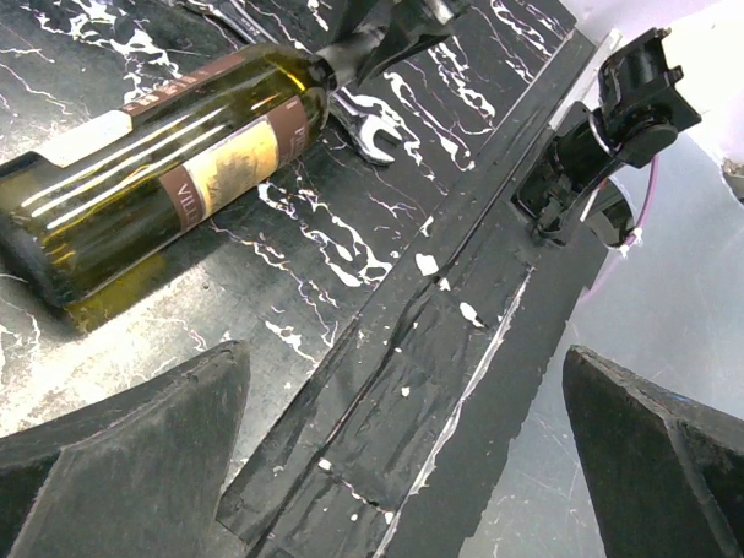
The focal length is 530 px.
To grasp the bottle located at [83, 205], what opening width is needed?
70 millimetres
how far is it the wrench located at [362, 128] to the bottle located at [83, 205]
239 millimetres
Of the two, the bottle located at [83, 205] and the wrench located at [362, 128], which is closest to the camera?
the bottle
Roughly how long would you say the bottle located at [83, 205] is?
240 millimetres
